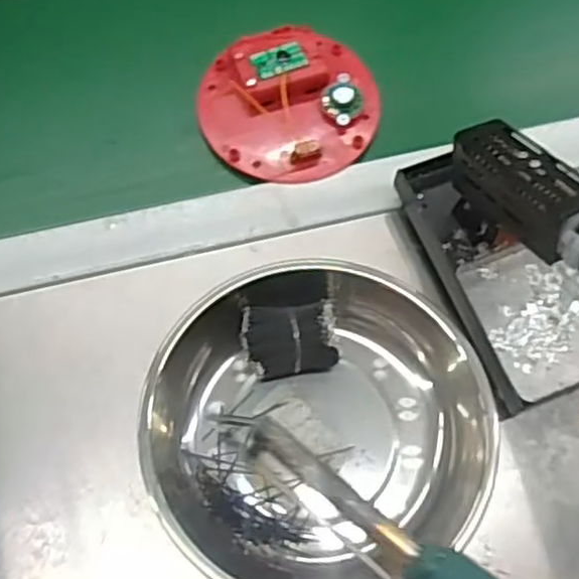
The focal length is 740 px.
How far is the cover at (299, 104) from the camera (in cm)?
50.5
